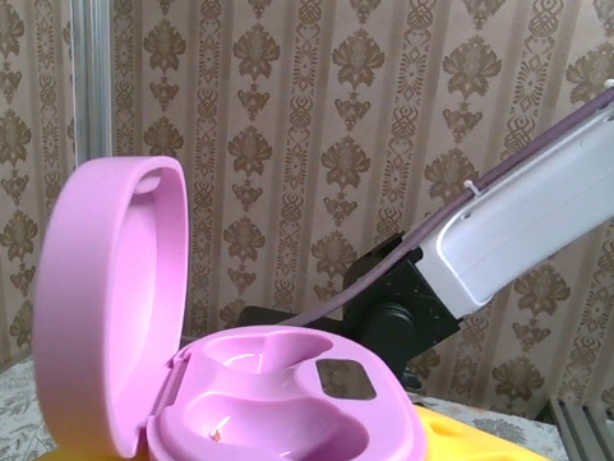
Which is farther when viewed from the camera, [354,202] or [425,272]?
[354,202]

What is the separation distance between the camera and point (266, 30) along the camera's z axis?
26.95 inches

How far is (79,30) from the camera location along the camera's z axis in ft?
2.349

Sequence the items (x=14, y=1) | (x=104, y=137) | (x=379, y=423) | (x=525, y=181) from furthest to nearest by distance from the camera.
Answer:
(x=104, y=137) > (x=14, y=1) > (x=525, y=181) > (x=379, y=423)

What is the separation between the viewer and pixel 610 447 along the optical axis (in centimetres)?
61.4

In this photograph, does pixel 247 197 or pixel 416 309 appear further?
pixel 247 197

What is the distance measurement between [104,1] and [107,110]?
0.504 feet

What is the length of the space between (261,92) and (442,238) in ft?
1.529

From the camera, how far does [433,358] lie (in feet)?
2.409

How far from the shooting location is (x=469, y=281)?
0.311m

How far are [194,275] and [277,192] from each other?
202mm

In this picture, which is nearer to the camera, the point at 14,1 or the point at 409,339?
the point at 409,339

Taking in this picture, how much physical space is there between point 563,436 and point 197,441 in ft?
2.299

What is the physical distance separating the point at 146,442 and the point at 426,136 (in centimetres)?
64.4

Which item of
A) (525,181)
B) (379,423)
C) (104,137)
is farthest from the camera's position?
(104,137)

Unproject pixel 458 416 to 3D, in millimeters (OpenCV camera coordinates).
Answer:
(195, 241, 642)

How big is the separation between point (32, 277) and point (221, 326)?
299 millimetres

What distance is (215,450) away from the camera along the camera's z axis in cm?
5.9

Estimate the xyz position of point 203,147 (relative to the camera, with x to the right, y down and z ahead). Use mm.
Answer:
(-156, -124, 745)

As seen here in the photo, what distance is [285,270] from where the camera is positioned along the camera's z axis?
0.759 m

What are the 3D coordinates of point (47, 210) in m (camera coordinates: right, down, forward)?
(-0.386, -0.031, 0.717)

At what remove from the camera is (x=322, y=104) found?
689 millimetres

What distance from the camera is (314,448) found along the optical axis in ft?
0.228
